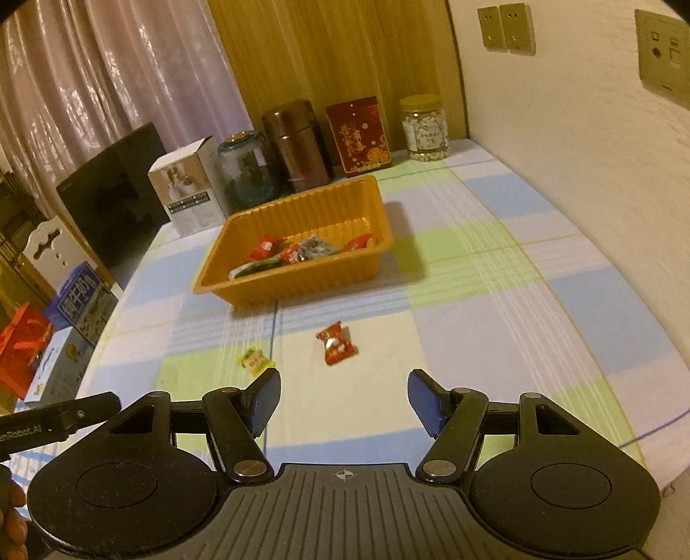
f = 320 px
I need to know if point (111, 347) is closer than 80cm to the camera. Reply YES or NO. YES
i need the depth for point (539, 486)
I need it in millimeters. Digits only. 46
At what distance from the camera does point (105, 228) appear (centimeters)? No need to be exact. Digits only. 83
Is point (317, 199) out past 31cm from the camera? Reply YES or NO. YES
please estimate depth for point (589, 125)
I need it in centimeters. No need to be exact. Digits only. 29
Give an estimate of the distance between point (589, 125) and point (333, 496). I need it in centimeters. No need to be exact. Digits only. 48
